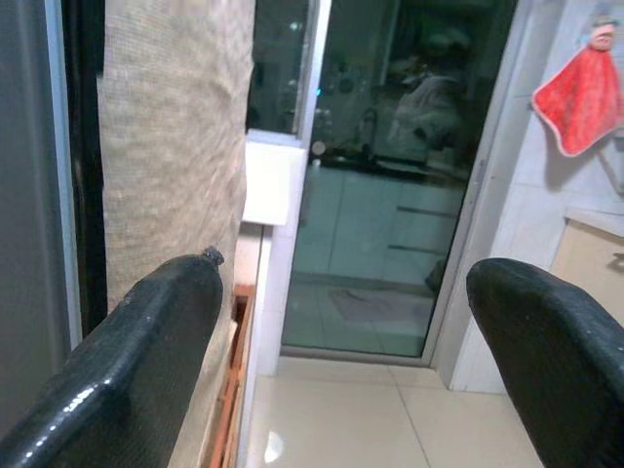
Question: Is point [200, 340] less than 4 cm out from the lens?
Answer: No.

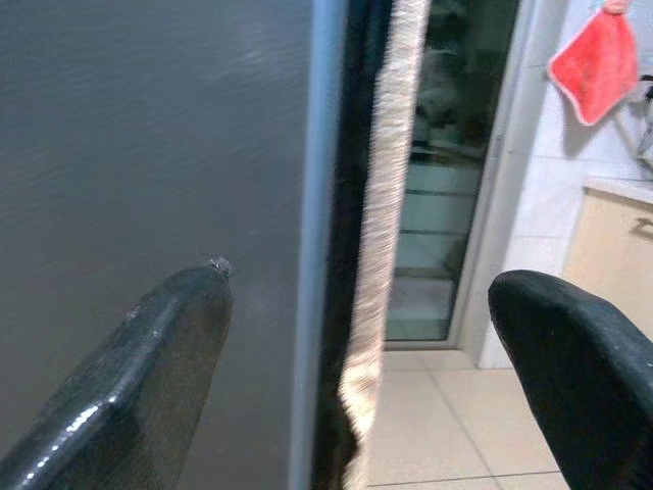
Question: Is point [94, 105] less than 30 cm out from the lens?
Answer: Yes.

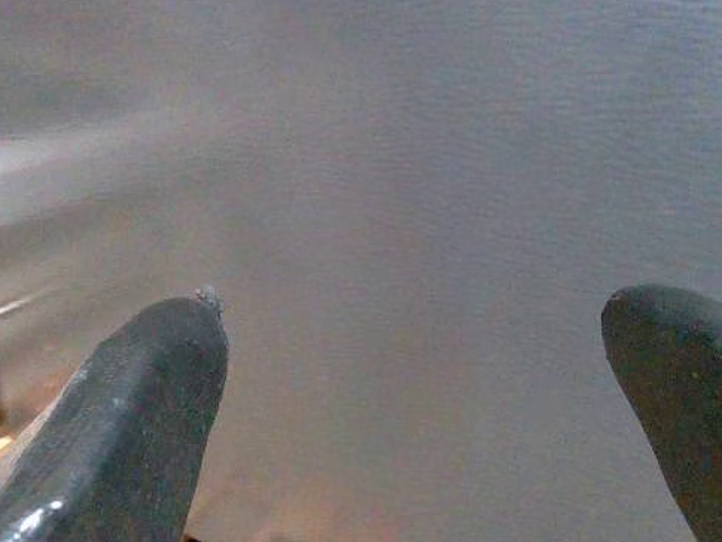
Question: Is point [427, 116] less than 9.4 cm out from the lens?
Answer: No.

